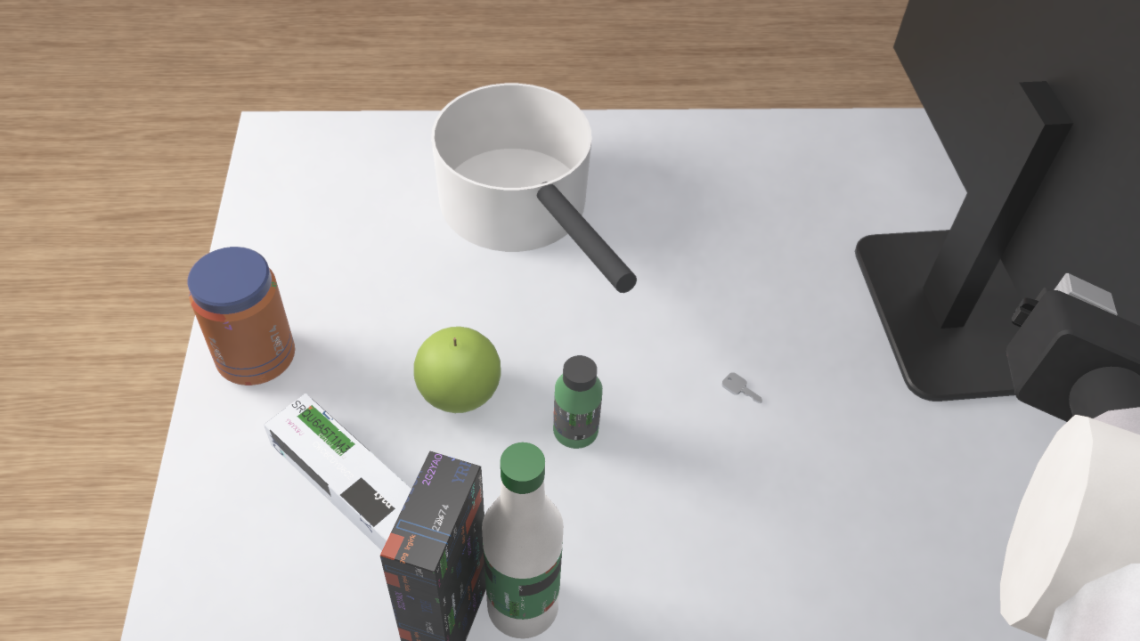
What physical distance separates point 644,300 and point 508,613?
1.274ft

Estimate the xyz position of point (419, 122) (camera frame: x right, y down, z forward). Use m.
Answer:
(-0.181, -0.239, 1.236)

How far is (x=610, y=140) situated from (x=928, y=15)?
0.377 meters

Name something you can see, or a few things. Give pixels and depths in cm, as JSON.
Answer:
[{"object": "pot", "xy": [519, 156], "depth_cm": 119.8}, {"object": "box", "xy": [437, 553], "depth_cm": 67.5}]

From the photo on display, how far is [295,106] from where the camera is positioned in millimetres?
2375

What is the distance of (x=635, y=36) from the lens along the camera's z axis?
101.87 inches

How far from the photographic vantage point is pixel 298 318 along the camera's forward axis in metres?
1.041

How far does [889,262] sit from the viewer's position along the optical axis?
3.625 feet

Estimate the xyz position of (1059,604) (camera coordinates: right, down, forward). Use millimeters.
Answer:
(204, 119, 426)

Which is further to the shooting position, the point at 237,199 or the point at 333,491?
the point at 237,199

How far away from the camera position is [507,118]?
1.172 meters

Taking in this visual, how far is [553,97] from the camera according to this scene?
1.135 meters

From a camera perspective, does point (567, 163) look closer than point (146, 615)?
No

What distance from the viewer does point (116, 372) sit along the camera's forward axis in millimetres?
1890

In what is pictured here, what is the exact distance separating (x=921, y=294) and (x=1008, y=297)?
0.093m

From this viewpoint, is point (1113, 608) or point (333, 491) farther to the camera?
point (333, 491)

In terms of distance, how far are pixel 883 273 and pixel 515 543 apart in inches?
22.30

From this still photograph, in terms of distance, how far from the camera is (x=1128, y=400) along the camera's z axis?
535 millimetres
